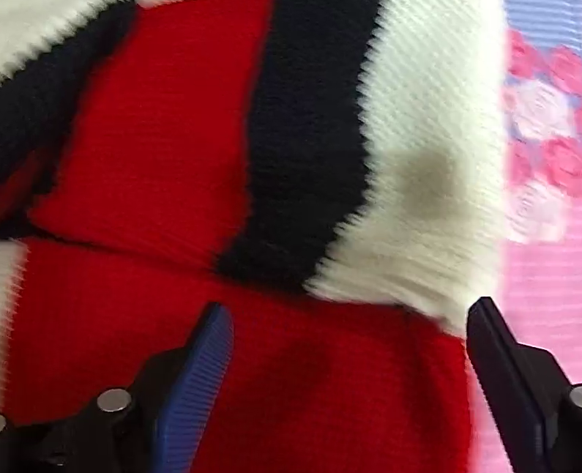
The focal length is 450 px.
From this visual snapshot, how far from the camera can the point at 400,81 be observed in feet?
0.60

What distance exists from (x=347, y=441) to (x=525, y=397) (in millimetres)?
98

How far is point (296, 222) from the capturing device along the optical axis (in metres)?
0.18

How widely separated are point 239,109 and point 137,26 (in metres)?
0.09

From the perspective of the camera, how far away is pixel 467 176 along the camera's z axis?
0.525ft

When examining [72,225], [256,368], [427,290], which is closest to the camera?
[427,290]

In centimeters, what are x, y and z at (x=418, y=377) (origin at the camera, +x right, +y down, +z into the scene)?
(4.6, 5.4, 16.0)

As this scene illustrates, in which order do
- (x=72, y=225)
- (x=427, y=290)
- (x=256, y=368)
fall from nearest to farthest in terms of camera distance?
(x=427, y=290) → (x=256, y=368) → (x=72, y=225)

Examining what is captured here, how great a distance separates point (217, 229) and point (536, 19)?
0.21 meters

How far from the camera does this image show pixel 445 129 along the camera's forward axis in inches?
6.73

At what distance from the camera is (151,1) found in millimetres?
232

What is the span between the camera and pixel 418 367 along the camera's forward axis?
6.34 inches

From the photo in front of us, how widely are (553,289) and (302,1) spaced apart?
0.18 metres

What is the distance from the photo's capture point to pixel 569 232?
17.9cm

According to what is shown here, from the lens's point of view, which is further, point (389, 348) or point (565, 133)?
point (565, 133)

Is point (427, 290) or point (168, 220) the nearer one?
point (427, 290)

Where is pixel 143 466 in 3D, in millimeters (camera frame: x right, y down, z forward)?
(-27, 40, 69)

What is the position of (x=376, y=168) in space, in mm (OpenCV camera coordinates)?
(34, -27, 177)

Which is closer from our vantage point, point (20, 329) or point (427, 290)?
point (427, 290)

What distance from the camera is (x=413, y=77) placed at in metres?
0.18

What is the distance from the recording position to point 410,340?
0.541 ft

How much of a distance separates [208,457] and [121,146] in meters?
0.14

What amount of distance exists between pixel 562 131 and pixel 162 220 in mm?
195
